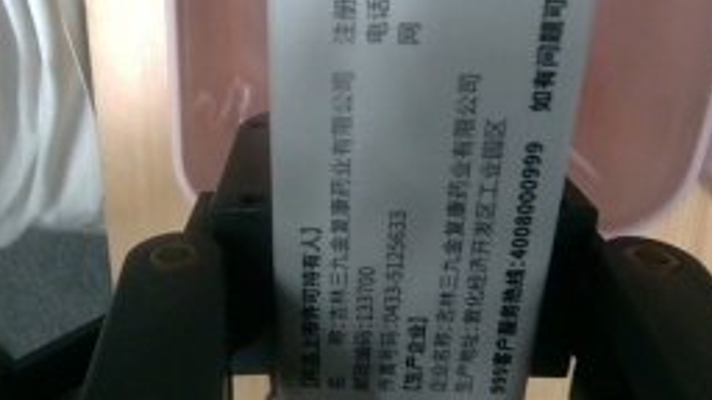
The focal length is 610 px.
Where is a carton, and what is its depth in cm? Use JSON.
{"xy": [421, 120], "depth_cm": 6.5}
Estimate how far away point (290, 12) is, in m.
0.061
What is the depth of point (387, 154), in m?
0.067
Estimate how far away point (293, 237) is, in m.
0.071
